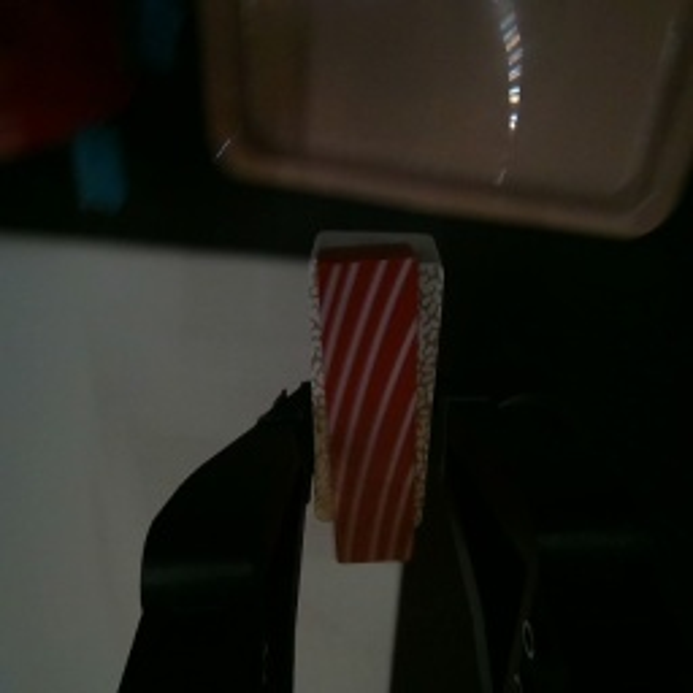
the white board at pixel (123, 353) camera range:
22.5 centimetres
farther one between pixel (253, 41) and pixel (125, 415):
pixel (125, 415)
direct distance the pinkish-red plate at pixel (450, 98)–the white board at pixel (123, 353):
18.9 centimetres
nearer item, pixel (504, 101) vs pixel (14, 548):
pixel (504, 101)
viewer distance to the pinkish-red plate at pixel (450, 98):
18.2 centimetres
pixel (442, 632) distance from lens:
24.7 centimetres
nearer to lens (pixel (418, 591) / pixel (634, 144)):
pixel (634, 144)
